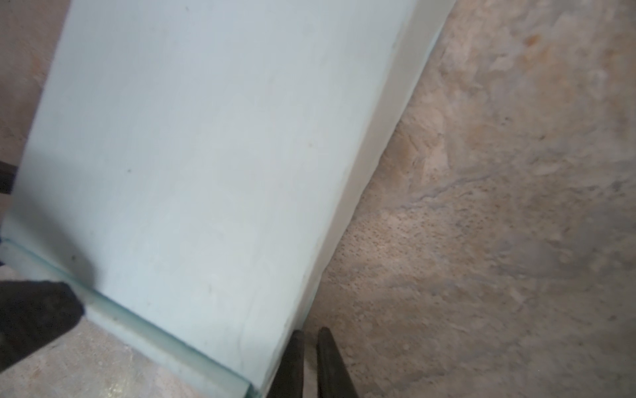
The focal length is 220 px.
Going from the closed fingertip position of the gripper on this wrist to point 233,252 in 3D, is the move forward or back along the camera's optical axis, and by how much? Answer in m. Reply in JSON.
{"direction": "back", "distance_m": 0.028}

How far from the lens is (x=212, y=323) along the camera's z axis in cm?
6.6

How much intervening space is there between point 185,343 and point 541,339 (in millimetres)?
129

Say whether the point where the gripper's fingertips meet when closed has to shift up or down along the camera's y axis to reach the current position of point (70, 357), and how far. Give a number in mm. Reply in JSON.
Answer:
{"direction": "down", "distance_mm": 22}

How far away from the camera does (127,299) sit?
7.1cm

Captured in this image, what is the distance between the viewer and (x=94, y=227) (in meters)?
0.075

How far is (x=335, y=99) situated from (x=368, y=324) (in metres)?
0.083

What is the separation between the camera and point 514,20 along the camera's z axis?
0.089m

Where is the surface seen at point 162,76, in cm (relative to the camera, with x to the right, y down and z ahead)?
(-4.8, -4.3, 7.4)

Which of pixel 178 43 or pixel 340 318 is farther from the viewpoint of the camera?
pixel 340 318

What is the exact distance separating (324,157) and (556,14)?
109mm

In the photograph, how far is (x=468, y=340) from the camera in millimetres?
90

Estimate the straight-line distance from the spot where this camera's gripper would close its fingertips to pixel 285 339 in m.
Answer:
0.036

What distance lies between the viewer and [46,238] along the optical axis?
7.9 centimetres

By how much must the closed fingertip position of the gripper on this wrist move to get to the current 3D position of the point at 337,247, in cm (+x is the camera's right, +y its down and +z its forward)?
(1.5, -3.7, 0.4)

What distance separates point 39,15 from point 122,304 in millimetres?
175

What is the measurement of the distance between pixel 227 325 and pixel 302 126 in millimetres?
58

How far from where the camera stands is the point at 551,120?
8.7 centimetres

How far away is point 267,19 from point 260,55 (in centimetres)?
1.0

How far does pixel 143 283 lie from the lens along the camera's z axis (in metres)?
0.070

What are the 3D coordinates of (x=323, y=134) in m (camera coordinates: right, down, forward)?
(0.005, -0.021, 0.064)

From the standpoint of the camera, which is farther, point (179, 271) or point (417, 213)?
point (417, 213)

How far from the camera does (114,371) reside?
11.6 centimetres

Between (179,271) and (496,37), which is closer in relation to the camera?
(179,271)

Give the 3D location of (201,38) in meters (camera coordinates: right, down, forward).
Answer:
(-0.034, -0.053, 0.072)
